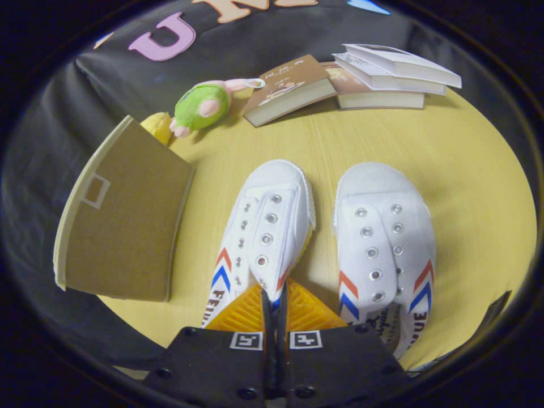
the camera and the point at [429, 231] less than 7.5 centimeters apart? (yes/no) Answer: no
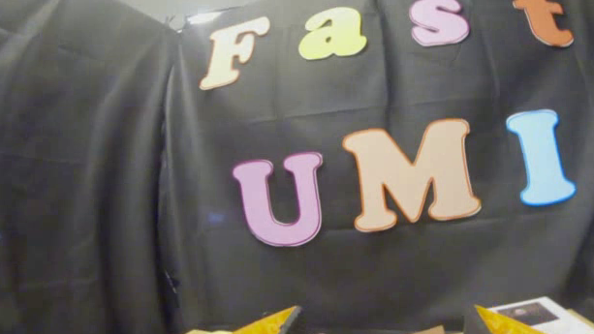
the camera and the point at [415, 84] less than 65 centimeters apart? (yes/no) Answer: no
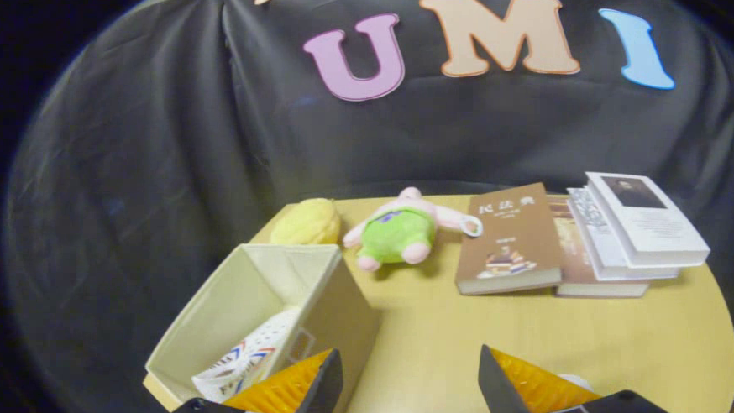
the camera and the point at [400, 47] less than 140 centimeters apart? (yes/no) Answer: yes
